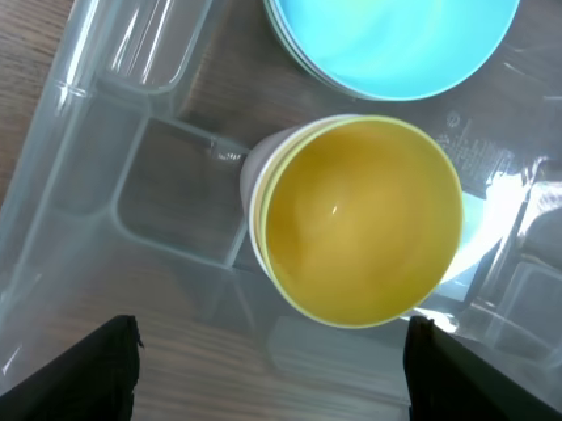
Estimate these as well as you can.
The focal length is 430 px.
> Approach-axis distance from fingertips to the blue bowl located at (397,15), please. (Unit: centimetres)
17.7 centimetres in the pointing direction.
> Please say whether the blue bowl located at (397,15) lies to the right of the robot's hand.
Yes.
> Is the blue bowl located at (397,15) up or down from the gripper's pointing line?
Move up.
